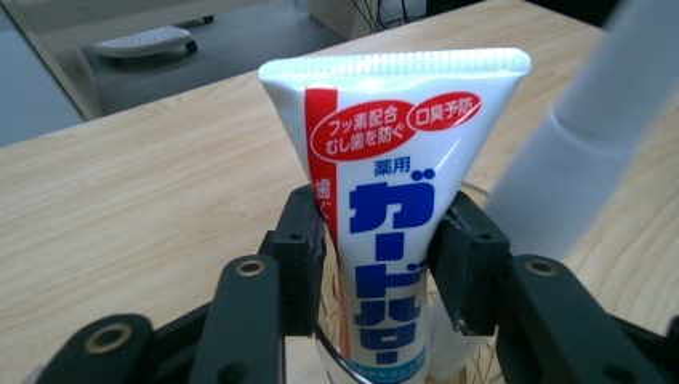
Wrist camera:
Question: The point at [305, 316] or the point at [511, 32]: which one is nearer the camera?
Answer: The point at [305, 316].

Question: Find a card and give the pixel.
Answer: Not in this picture.

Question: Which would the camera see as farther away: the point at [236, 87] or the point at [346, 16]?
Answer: The point at [346, 16].

